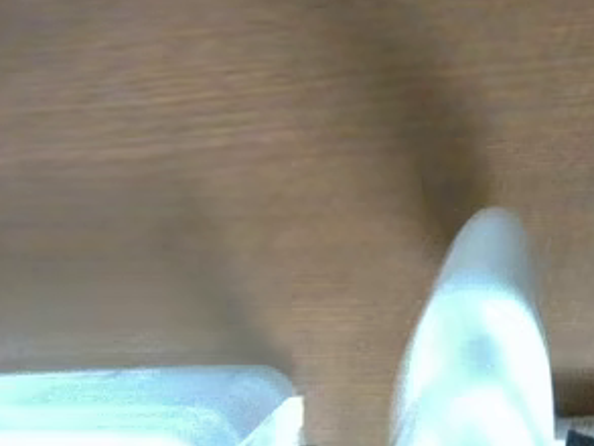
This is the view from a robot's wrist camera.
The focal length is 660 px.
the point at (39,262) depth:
34.6 cm
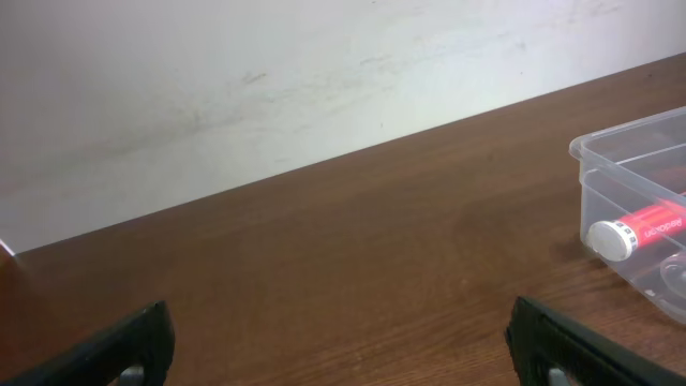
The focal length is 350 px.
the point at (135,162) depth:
57.6 cm
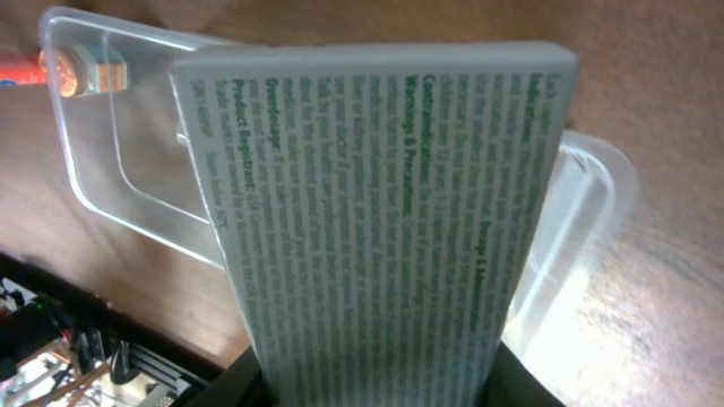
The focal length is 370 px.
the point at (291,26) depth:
26.5 cm
